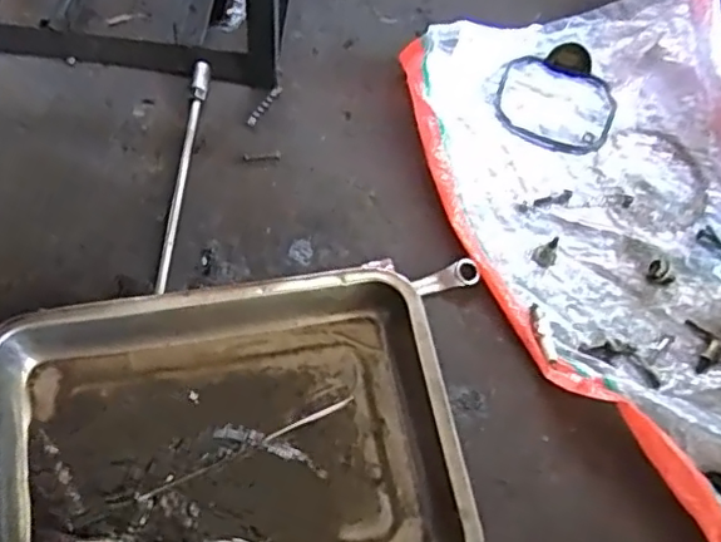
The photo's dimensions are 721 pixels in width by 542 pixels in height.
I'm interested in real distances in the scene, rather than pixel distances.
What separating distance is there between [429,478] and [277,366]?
0.156 meters

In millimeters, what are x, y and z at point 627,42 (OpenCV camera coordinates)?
(298, -256, 835)

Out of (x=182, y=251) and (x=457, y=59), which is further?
(x=457, y=59)

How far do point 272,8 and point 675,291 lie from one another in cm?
47.7

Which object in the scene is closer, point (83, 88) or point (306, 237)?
point (306, 237)

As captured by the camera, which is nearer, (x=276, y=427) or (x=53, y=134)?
(x=276, y=427)

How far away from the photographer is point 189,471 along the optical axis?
53.8cm

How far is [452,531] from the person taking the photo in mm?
533

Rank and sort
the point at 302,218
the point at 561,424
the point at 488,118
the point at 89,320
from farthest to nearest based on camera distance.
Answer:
the point at 488,118
the point at 302,218
the point at 561,424
the point at 89,320

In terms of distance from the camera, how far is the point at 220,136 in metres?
0.725

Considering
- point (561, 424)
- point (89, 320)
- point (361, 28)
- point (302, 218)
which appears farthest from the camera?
point (361, 28)

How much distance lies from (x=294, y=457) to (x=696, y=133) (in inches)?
21.80

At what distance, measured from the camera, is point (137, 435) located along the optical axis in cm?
54.5

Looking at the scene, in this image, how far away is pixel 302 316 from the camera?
59.2 cm

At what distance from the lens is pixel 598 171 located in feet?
2.497

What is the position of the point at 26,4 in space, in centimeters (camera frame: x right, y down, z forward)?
(-38.9, -30.8, 80.2)

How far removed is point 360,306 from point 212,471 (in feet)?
0.608

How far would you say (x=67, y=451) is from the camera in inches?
20.78

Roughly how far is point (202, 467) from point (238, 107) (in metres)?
0.396

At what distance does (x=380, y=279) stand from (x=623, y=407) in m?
0.224

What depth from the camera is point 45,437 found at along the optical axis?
0.528 m

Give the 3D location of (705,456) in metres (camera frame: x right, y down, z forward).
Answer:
(0.289, 0.158, 0.604)

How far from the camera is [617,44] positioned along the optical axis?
0.838 metres
